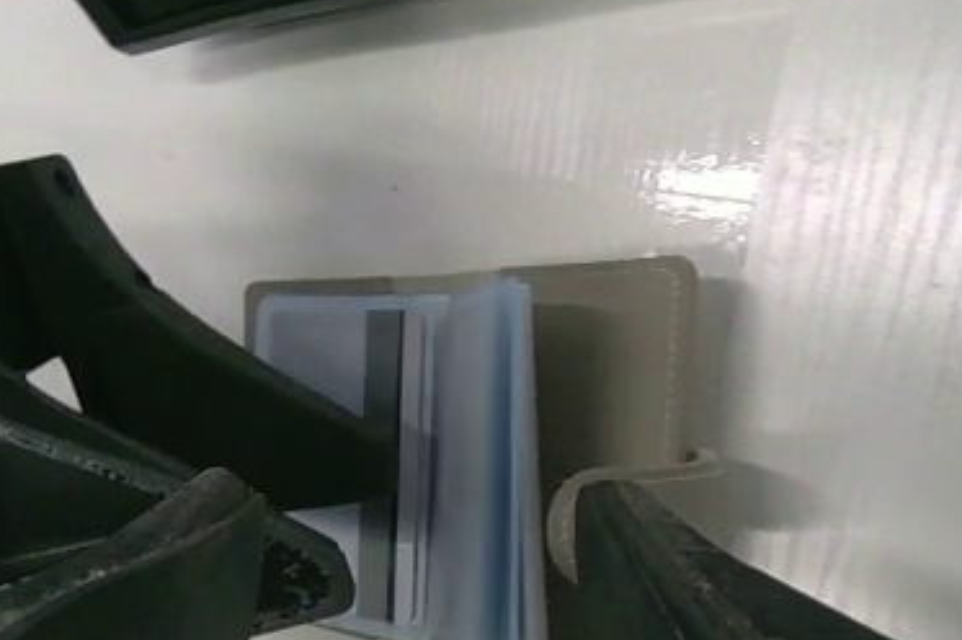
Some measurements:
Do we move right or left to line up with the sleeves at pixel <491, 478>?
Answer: The answer is right.
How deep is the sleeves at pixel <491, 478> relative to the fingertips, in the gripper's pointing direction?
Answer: 3.8 centimetres.
